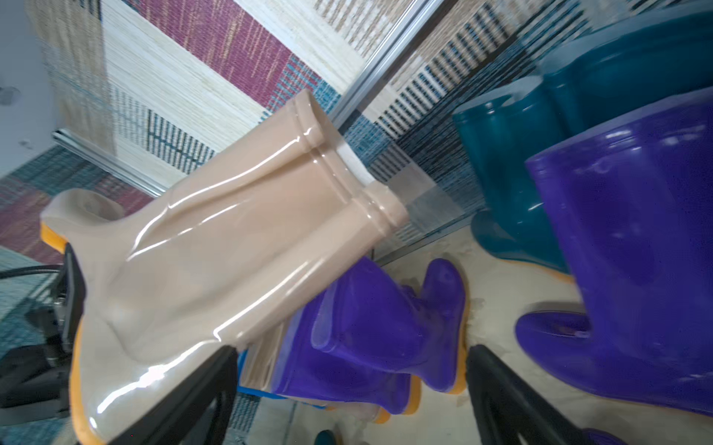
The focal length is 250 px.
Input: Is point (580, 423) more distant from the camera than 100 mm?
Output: Yes
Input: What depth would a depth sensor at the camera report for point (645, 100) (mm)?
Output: Approx. 206 mm
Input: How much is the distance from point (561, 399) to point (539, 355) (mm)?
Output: Approx. 50 mm
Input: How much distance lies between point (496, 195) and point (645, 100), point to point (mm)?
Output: Approx. 178 mm
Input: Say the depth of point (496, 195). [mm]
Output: Approx. 372 mm
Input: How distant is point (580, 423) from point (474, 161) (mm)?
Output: Approx. 327 mm
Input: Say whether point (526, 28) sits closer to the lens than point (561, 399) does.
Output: No
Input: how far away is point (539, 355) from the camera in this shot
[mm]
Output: Approx. 331 mm
